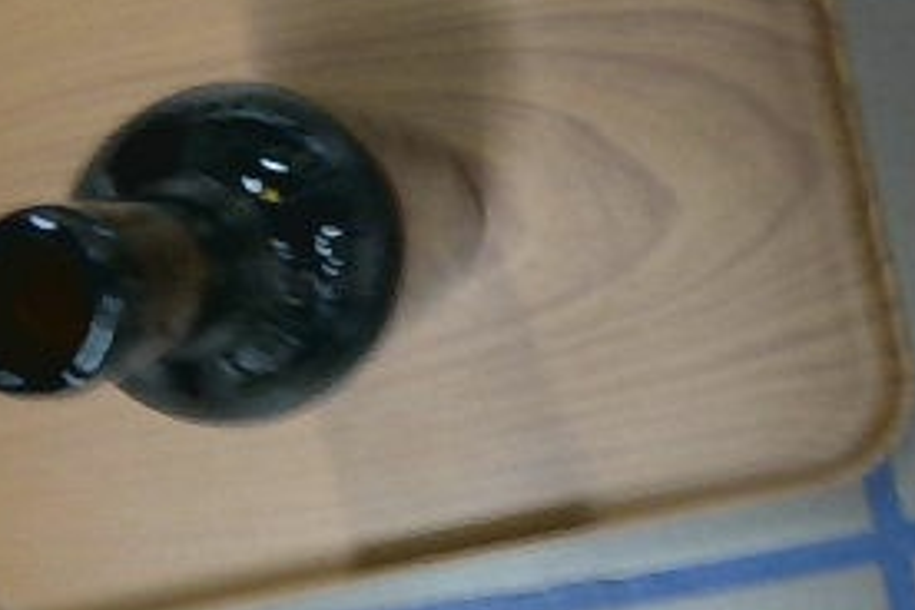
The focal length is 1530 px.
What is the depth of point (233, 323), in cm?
28.2
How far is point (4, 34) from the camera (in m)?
0.48
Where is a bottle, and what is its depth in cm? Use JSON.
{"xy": [217, 270], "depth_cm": 27.1}
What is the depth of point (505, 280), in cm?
47.1
